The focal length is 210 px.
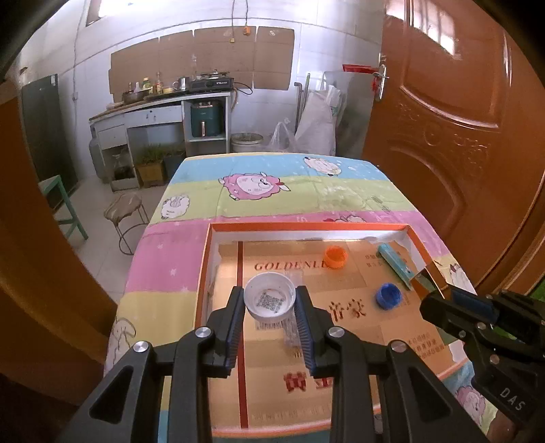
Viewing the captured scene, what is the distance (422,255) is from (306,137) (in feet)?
4.20

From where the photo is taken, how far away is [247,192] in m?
0.37

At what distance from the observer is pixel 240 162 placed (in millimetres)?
470

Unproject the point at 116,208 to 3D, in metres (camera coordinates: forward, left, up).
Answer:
(0.919, 0.851, 0.167)

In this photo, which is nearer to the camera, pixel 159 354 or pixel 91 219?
pixel 159 354

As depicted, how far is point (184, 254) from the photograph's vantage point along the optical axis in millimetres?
253

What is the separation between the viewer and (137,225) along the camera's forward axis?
1.22 m

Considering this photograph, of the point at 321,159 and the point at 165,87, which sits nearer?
the point at 321,159

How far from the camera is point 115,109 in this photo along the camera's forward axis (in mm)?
1032

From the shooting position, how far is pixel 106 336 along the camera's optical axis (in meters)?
0.15

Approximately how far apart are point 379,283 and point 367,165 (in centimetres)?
43.2

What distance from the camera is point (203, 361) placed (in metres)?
0.07

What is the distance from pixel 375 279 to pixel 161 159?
5.854 ft

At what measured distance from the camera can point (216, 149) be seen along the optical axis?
1511mm

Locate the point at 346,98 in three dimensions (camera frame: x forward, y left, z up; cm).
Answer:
(127.8, -58.2, 107.8)

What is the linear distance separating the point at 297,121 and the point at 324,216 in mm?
1704

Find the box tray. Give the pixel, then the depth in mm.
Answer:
(204, 273), 208 mm

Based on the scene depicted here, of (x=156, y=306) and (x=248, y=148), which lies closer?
(x=156, y=306)
